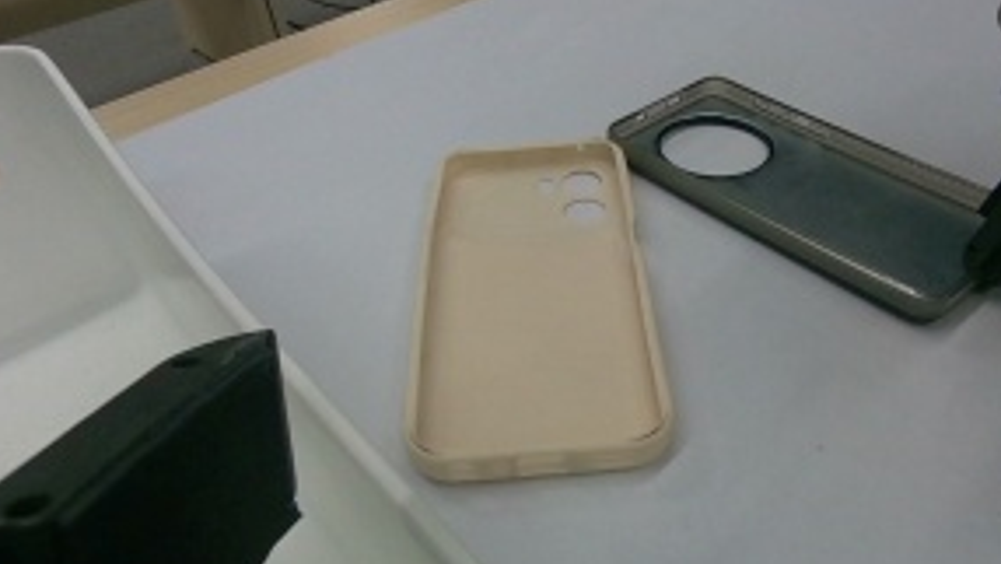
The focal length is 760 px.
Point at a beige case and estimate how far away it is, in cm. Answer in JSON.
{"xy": [537, 397], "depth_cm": 24.4}
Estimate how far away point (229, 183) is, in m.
0.345
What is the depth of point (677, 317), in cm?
27.1
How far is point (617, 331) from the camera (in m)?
0.267
